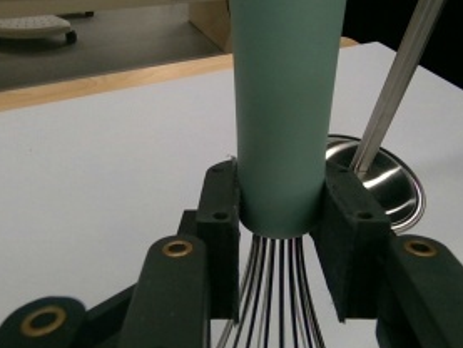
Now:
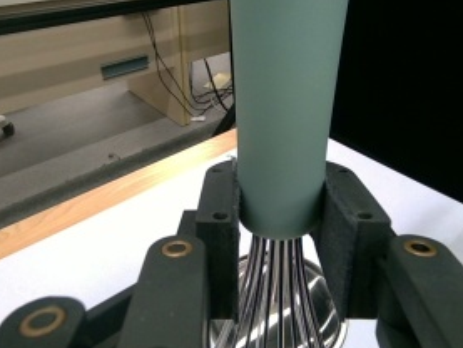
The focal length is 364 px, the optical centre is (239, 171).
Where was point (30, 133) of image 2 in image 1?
[91, 44]
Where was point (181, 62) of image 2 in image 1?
out of view
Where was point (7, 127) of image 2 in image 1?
[70, 34]
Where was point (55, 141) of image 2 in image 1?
[114, 55]
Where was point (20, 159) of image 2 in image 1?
[79, 66]
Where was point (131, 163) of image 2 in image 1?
hidden
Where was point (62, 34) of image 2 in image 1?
out of view
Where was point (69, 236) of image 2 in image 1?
[155, 92]
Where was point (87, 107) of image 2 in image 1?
[147, 30]
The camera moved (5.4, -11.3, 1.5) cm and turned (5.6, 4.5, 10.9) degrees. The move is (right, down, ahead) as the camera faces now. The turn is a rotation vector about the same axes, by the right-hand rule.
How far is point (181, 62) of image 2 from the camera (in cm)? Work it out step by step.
In image 1: out of view, so can't triangulate
Depth: about 166.9 cm
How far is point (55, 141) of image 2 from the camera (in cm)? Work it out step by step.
In image 1: (114, 55)
Lens distortion: small
With the camera's turn undone = (114, 55) rotated by (-5.6, -4.5, -10.9) degrees = (68, 118)
Parallax in y = 118 - 141 = -23 px
Pixels from centre = 118 - 171 = -53 px
Depth = (focal length * move down - pixels from centre * move ahead) / parallax = (364 * (-11.3) - (-53) * 1.5) / (-23) = (-4113.2 - (-79.5)) / (-23) = -4033.7 / (-23) = 175.4 cm
